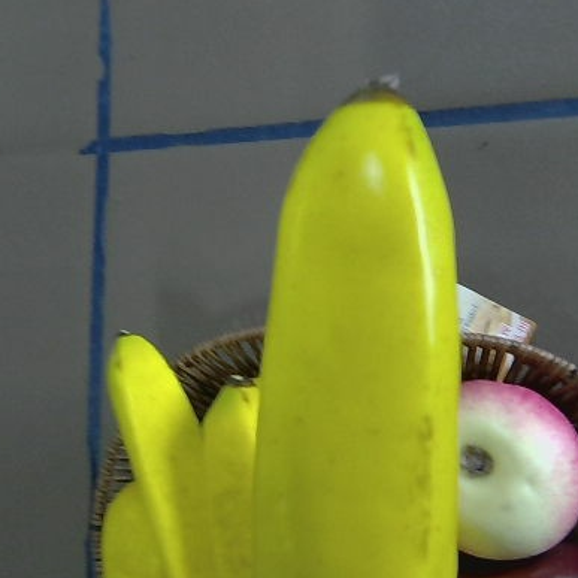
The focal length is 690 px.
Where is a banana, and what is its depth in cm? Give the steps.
Location: (357, 456)
Edge pixels: (262, 367), (459, 370)
Size in the image = √((459 - 262)² + (370 - 367)²) = 197 px
Real size ≈ 3.5 cm
Depth = focal length × real size / size in the image = 690 × 3.5 / 197 = 12.3 cm
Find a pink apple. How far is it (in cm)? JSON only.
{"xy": [523, 465], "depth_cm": 28.8}
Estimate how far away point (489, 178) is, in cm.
38.3
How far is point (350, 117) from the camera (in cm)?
13.1
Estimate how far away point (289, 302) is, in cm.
12.4
